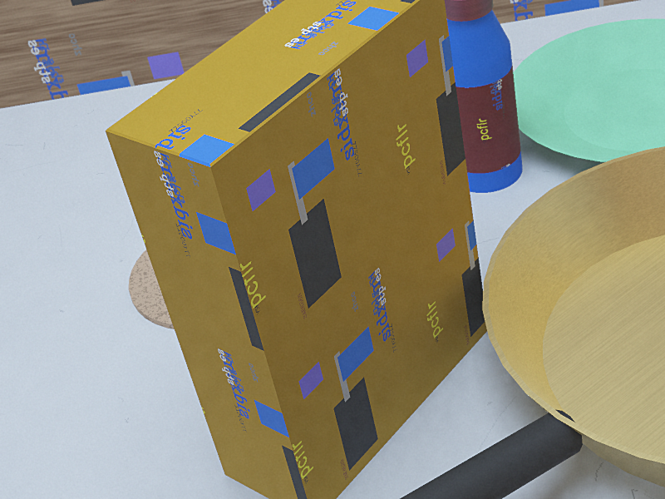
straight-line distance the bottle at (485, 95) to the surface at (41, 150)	34.9 cm
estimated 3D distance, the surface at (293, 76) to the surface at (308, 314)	10.4 cm
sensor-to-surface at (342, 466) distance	58.2 cm
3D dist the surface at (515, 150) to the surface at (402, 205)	20.9 cm
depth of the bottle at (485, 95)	71.1 cm
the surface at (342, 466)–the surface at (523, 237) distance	16.3 cm
